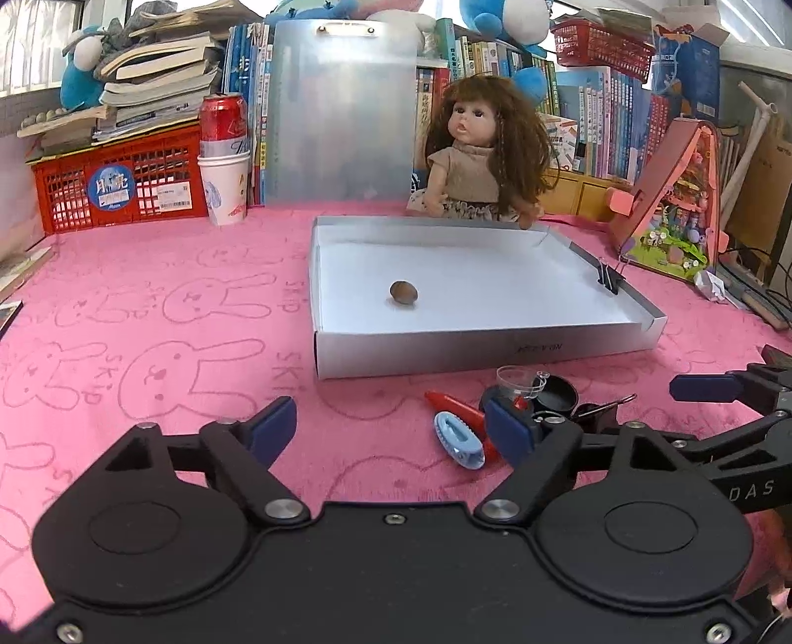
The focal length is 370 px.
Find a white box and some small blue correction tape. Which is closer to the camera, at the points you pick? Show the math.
White box: at (504, 294), depth ≈ 34.3 cm
Small blue correction tape: at (455, 434), depth ≈ 18.5 cm
Compare the depths: 18.5 < 34.3
Answer: small blue correction tape
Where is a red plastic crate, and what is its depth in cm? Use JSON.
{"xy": [584, 43], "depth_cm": 49.8}
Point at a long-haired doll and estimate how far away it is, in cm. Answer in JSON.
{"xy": [488, 141], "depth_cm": 44.9}
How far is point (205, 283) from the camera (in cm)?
32.1
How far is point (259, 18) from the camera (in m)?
0.419
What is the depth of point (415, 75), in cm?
48.5
